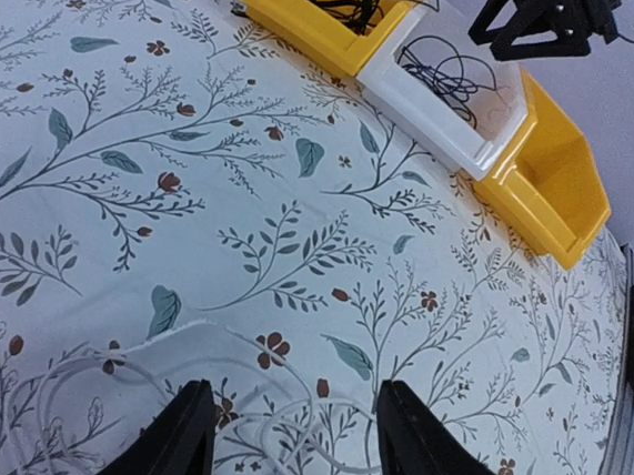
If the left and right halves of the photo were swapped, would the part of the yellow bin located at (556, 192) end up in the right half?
no
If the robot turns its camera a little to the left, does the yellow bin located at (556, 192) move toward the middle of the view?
no
